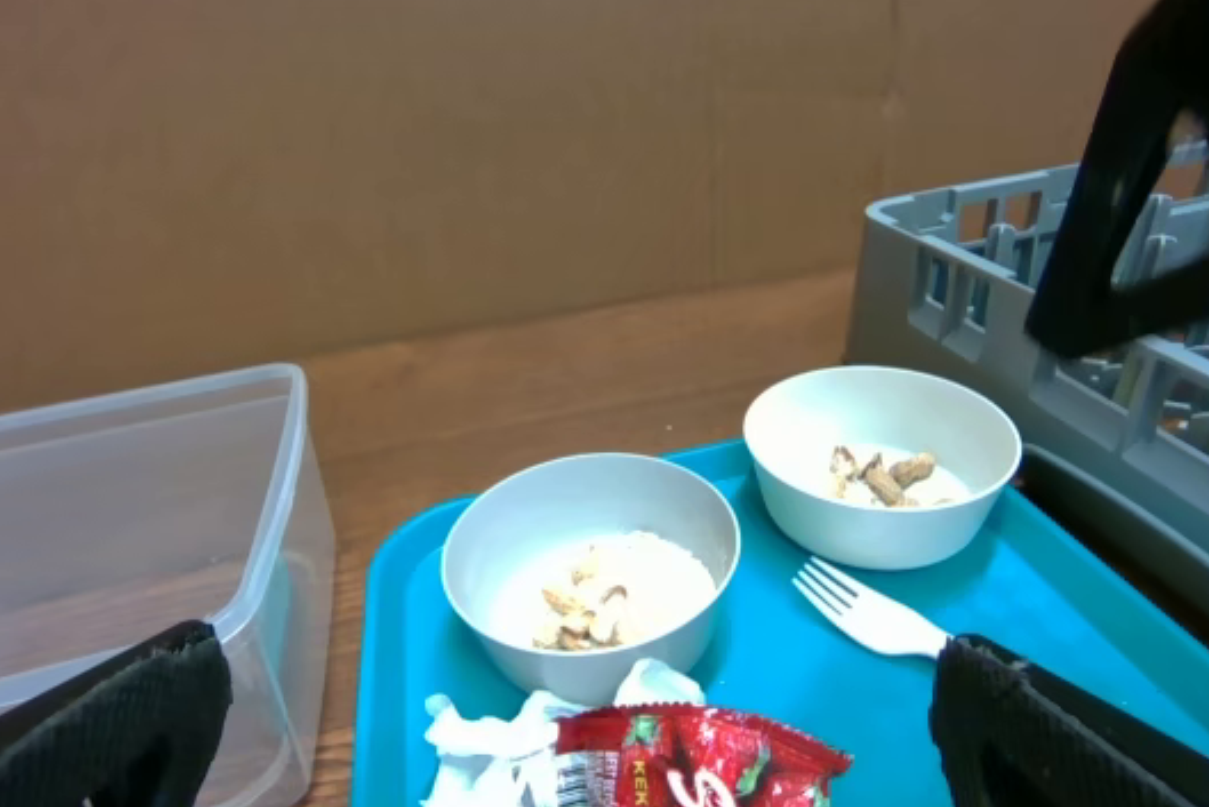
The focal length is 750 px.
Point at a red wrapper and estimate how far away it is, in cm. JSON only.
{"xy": [668, 755], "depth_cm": 19.2}
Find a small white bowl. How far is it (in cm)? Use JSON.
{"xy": [867, 408], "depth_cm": 39.7}
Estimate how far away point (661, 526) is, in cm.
34.7
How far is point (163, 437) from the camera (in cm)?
35.5
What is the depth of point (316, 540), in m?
0.336
